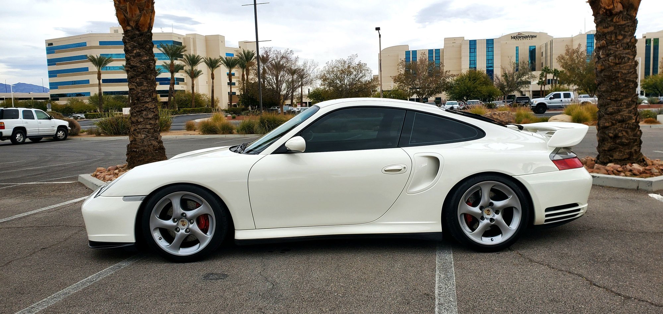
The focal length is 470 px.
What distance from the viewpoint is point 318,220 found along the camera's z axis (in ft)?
12.7

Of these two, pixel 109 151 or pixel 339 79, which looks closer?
pixel 109 151

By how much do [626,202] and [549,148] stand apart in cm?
230

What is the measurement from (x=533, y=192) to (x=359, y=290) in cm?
176

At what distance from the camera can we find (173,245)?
3.86m

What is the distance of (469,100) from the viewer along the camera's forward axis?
51531mm

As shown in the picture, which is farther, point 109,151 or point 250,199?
point 109,151

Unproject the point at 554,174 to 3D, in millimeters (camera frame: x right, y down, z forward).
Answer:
(1897, 146, 3969)

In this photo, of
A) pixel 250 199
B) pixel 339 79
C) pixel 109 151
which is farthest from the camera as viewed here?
pixel 339 79

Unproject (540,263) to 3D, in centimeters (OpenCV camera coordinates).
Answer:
(164, 84, 366)

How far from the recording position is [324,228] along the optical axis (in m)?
3.87

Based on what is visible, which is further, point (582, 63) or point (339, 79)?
point (582, 63)

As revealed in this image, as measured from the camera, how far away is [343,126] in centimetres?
404

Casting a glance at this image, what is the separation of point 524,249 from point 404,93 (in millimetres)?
49967

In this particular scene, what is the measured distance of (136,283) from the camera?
11.4 ft

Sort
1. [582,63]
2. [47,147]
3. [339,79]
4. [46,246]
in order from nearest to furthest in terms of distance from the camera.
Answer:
[46,246]
[47,147]
[339,79]
[582,63]

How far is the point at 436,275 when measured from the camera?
3.46m

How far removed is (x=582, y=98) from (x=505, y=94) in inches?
1311

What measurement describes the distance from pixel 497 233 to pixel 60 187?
24.8 feet

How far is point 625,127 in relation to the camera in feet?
22.6

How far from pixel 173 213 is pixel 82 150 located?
1501 cm

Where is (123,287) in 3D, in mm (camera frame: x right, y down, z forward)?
(-1508, 949, 3387)

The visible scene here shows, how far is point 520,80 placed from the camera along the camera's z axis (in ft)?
226
